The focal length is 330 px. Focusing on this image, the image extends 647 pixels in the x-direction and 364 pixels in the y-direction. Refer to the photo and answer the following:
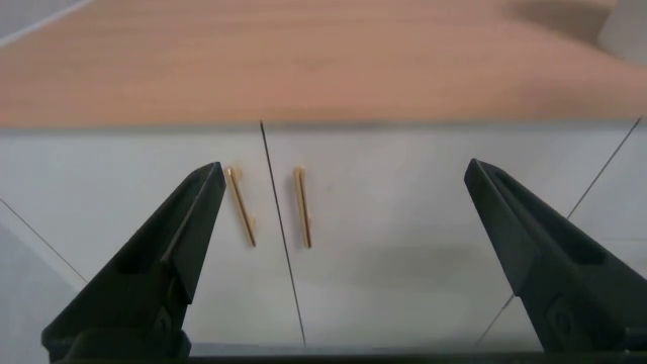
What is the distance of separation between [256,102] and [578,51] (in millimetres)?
402

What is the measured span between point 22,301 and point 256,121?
0.55m

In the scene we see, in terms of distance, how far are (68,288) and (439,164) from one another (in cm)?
72.2

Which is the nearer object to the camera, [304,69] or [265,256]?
[304,69]

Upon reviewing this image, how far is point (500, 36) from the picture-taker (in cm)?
44.9

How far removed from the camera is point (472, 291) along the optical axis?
62.0 centimetres

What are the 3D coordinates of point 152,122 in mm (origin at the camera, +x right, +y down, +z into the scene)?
(-175, -66, 338)

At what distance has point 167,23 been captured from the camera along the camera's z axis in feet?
1.79

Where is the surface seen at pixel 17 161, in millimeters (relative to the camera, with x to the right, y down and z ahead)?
(-377, -32, 404)

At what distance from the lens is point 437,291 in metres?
0.63

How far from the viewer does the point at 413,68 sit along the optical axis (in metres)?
0.38

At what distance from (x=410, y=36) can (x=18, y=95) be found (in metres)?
0.49

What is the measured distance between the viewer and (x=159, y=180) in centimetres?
41.6

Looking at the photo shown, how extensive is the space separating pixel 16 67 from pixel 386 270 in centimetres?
61.5

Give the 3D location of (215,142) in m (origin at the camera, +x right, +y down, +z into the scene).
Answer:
(-0.117, -0.049, 0.363)

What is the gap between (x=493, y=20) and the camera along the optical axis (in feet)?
1.66

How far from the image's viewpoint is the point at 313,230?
490 millimetres

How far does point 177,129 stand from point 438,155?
28.5cm

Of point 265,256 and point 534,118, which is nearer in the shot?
point 534,118

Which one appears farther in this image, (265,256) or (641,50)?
(265,256)

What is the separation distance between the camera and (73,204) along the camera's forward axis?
0.47m
